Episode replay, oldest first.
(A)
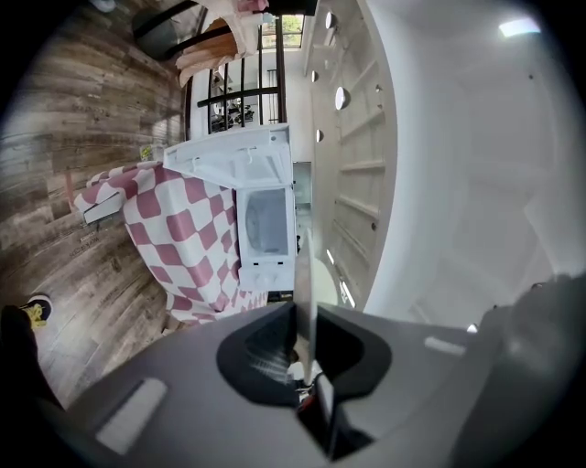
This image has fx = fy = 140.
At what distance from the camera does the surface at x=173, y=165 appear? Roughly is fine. The image puts the surface at x=173, y=165 at a depth of 0.2 m.
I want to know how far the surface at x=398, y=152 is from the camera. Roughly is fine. In this image, the depth of the surface at x=398, y=152 is roughly 1.2 m.
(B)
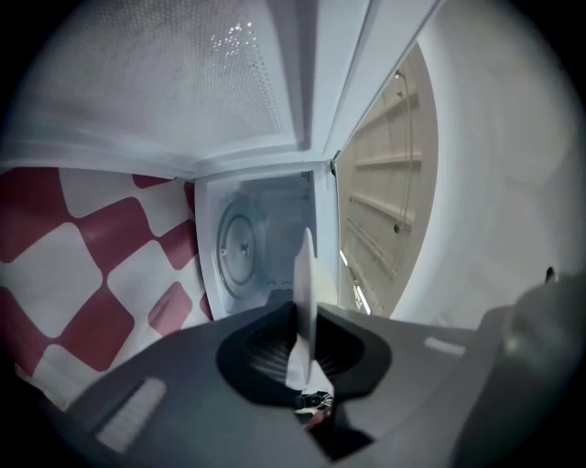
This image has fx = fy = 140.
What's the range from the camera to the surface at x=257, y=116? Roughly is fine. The surface at x=257, y=116 sits 0.1 m from the camera.
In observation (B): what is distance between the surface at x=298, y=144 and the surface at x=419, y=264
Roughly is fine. The direct distance between the surface at x=298, y=144 and the surface at x=419, y=264 works out to 1.9 m.
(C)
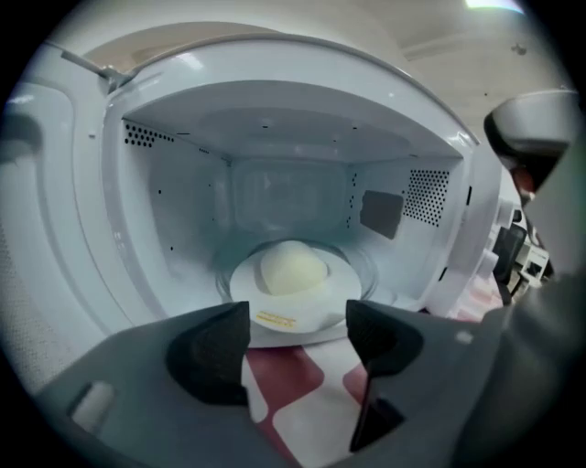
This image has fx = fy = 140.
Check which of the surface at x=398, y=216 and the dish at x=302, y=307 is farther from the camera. From the camera's viewpoint, the farther of the surface at x=398, y=216 and the dish at x=302, y=307 is the surface at x=398, y=216.
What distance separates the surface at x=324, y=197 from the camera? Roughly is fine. The surface at x=324, y=197 appears at a camera distance of 0.4 m.
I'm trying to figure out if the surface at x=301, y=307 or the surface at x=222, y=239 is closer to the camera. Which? Between the surface at x=301, y=307 and the surface at x=222, y=239, the one closer to the camera is the surface at x=301, y=307.
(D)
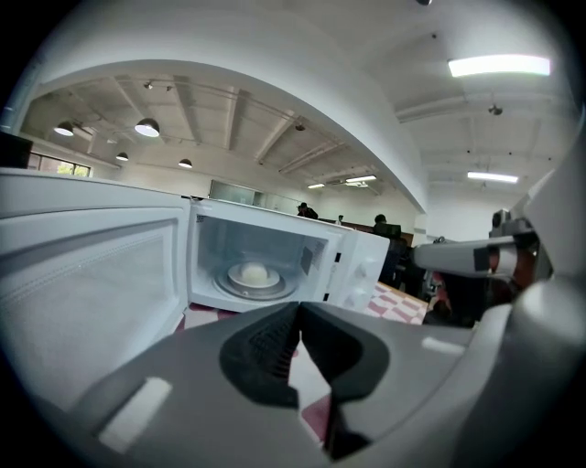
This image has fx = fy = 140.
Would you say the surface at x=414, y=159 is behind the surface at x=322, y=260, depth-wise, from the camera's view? yes
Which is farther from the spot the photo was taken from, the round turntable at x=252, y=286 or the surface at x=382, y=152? Depth comparison of the round turntable at x=252, y=286 and the surface at x=382, y=152: the farther is the surface at x=382, y=152.
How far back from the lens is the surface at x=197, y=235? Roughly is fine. The estimated depth of the surface at x=197, y=235 from the camera is 0.3 m.
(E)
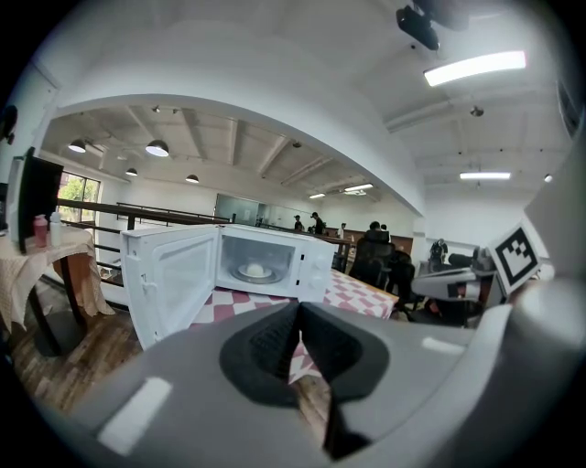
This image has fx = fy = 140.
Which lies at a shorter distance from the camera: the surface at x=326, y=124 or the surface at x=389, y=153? In the depth comparison of the surface at x=326, y=124 and the surface at x=389, y=153, the closer one is the surface at x=326, y=124.
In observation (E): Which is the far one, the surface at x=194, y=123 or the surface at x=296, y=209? Depth comparison of the surface at x=194, y=123 and the surface at x=296, y=209: the farther is the surface at x=296, y=209.
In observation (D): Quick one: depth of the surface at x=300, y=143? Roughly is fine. In camera coordinates, the surface at x=300, y=143 has a depth of 3.9 m.
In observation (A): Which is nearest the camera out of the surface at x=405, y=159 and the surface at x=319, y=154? In the depth comparison of the surface at x=405, y=159 and the surface at x=319, y=154, the closer one is the surface at x=405, y=159.
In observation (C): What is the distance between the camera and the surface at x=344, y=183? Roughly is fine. The distance from the camera to the surface at x=344, y=183 is 0.3 m.
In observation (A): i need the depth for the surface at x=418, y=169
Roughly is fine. The surface at x=418, y=169 sits 1.2 m from the camera.
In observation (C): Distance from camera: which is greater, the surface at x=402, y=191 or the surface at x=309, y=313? Of the surface at x=402, y=191 and the surface at x=309, y=313, the more distant from the viewpoint is the surface at x=402, y=191.
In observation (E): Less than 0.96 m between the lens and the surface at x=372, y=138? no
